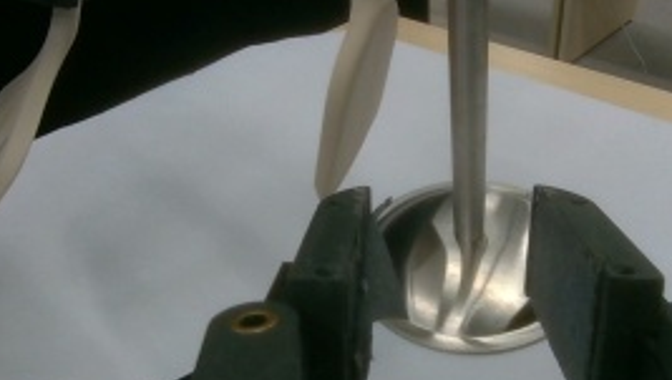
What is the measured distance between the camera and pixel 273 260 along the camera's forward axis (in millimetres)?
358

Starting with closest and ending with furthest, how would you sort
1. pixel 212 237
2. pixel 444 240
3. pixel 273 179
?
1. pixel 444 240
2. pixel 212 237
3. pixel 273 179

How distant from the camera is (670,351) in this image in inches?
2.42

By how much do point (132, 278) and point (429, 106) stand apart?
0.915ft

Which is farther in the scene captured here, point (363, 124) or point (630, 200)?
point (630, 200)

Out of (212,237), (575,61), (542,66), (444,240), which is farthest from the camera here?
(575,61)

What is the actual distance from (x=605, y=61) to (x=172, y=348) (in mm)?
1824

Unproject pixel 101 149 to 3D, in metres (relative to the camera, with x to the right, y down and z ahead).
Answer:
(-0.194, -0.034, 0.484)

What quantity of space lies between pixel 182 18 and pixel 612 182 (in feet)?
2.166

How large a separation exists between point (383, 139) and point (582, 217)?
1.230 feet

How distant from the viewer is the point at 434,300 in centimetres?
30.8

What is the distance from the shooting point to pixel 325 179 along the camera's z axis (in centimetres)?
26.5

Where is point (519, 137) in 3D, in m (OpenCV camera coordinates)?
(0.152, -0.044, 0.438)

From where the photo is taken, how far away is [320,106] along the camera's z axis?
1.667 feet

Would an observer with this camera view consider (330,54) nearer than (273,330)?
No

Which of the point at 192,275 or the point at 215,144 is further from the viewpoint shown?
the point at 215,144

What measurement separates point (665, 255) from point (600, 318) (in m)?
0.305

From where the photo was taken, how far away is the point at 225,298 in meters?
0.339

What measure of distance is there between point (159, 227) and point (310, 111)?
17.4 centimetres

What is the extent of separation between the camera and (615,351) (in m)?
0.068

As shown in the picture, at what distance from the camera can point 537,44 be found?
185.9 cm

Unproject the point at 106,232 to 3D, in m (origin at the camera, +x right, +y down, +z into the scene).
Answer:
(-0.157, 0.030, 0.400)

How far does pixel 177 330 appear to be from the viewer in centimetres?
32.4
